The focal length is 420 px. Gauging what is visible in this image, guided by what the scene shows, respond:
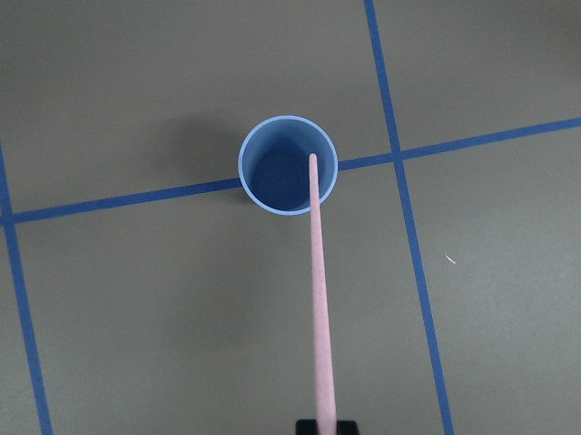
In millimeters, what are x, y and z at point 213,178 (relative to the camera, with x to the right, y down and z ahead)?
(-79, -38, 425)

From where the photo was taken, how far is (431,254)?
44.6cm

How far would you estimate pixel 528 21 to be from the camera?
1.524 ft

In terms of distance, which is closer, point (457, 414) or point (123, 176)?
point (123, 176)

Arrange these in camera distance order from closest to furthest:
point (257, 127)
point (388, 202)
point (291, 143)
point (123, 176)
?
point (257, 127), point (291, 143), point (123, 176), point (388, 202)

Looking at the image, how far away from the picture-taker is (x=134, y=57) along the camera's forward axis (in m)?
0.420

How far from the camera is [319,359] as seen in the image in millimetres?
172

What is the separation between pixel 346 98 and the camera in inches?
17.36

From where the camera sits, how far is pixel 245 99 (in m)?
0.430

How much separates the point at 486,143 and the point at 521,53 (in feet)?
0.363

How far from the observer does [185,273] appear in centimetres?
42.0

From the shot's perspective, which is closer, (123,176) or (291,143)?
(291,143)

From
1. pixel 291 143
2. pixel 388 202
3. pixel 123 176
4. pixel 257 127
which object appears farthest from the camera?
pixel 388 202

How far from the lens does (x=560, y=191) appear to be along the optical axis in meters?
0.463

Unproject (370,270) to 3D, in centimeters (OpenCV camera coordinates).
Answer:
(8.3, 5.7, 43.9)

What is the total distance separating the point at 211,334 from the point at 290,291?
90 millimetres

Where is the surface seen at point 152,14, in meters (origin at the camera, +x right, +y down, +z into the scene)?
(-0.141, -0.204, 0.423)

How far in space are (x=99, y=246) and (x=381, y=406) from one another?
0.330 metres

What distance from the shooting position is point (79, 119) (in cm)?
41.3

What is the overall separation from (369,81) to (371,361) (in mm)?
294

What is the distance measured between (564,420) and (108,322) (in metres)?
0.495

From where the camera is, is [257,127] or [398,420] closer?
[257,127]

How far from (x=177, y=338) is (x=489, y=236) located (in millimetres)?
344
